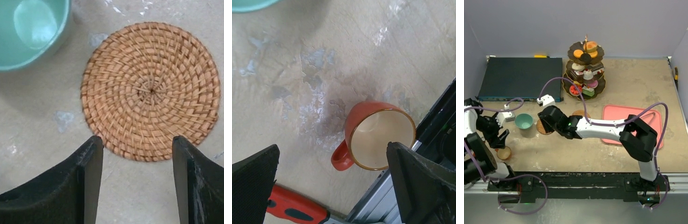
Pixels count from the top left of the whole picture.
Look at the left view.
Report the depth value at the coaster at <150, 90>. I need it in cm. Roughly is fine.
Depth: 22 cm.
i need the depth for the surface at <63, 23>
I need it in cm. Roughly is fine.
18 cm or so.
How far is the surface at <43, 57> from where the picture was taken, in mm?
Depth: 186 mm.
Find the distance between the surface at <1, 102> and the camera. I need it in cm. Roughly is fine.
It's 25 cm away.
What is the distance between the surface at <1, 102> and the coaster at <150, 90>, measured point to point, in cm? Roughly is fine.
Just about 12 cm.
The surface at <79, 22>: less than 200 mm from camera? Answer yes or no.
no
